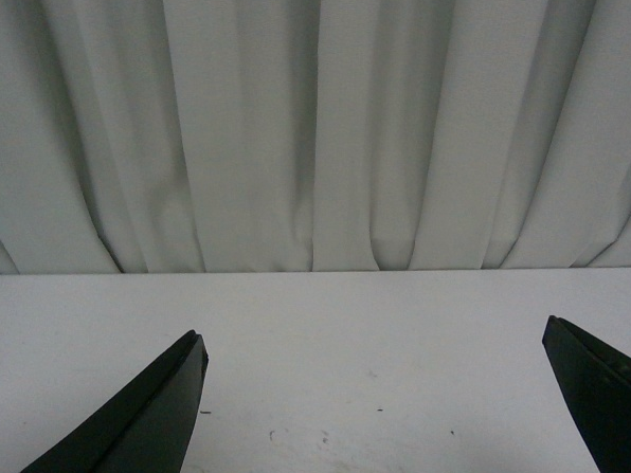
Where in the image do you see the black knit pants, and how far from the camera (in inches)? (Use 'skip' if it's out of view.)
skip
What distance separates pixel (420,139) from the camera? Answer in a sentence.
The range from the camera to pixel (420,139) is 18.1 inches.
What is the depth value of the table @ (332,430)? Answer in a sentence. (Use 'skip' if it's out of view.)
The camera sees the table @ (332,430) at a depth of 14.4 inches.
